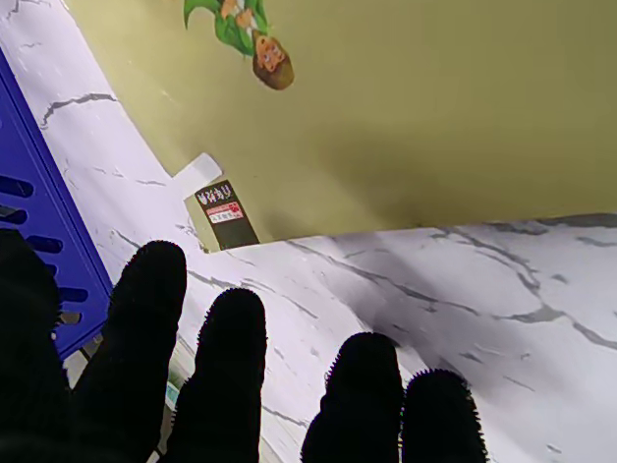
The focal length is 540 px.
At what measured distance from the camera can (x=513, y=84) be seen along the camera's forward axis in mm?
99

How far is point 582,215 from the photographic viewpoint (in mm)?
105

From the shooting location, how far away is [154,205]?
238mm

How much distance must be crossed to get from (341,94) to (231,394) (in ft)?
0.23

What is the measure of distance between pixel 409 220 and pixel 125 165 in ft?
0.50

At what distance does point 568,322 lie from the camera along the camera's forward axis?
12.1cm

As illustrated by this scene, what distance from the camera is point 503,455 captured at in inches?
6.38

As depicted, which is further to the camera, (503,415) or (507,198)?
(503,415)

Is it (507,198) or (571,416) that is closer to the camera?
(507,198)

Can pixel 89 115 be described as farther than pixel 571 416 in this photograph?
Yes

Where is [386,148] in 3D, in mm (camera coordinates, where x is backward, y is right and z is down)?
(-126, 16, -18)

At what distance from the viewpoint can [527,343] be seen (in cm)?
13.2

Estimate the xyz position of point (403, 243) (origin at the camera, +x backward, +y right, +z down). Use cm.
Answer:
(-14.1, 2.2, 0.3)

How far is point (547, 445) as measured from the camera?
0.484 ft

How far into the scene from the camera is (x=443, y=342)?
0.498 feet

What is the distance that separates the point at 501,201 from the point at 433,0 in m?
0.04

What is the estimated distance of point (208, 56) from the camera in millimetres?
149

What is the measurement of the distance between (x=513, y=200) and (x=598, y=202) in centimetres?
1.4

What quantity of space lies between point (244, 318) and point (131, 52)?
4.11 inches

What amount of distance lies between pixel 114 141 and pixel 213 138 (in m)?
0.08

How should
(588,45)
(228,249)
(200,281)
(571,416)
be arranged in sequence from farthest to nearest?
1. (200,281)
2. (228,249)
3. (571,416)
4. (588,45)

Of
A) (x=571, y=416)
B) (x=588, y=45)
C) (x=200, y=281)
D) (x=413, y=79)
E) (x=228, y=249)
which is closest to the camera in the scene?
(x=588, y=45)

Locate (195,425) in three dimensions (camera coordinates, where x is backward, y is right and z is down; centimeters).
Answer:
(-10.4, -2.3, 3.8)
